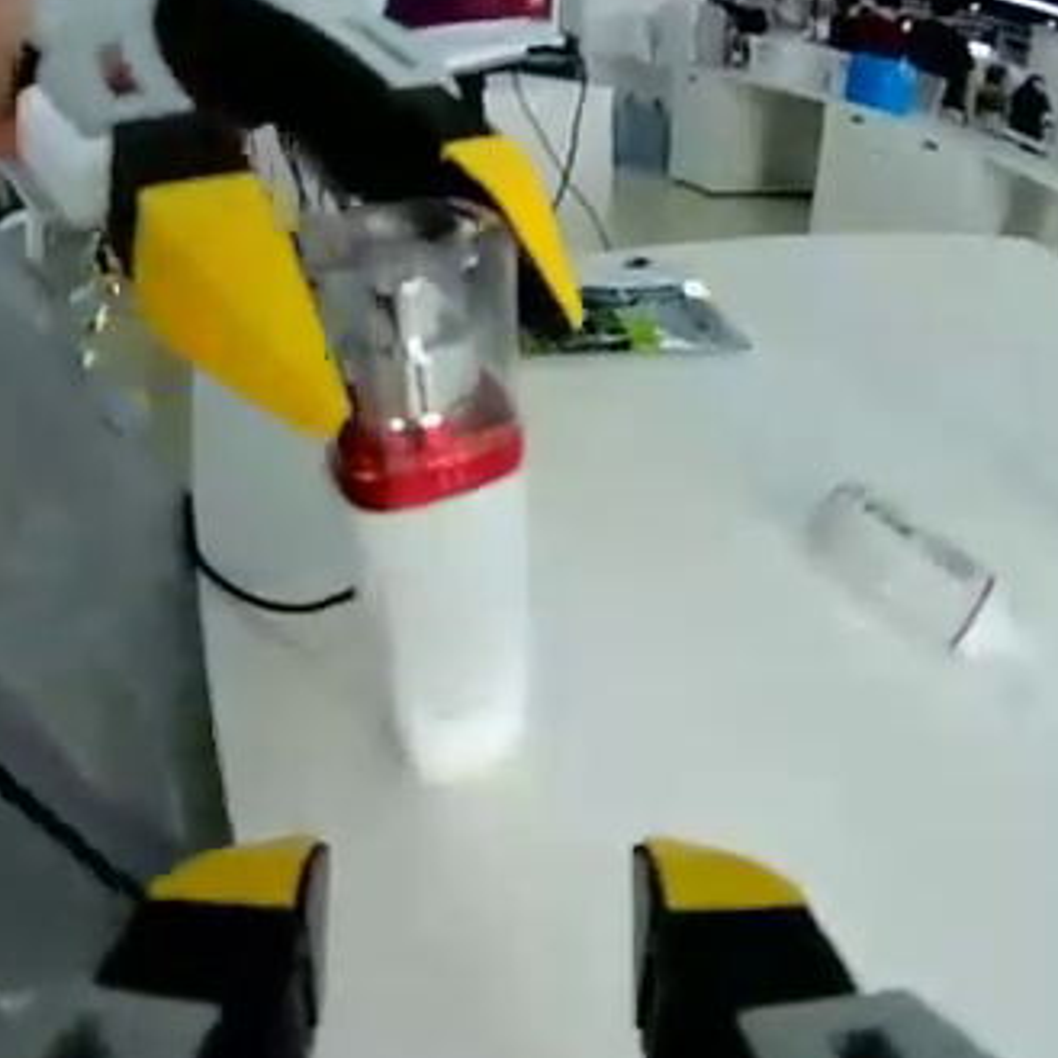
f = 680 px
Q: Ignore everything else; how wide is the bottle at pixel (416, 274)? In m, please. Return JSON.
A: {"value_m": 0.037}
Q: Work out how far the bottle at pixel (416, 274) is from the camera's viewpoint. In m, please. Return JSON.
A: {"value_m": 0.106}
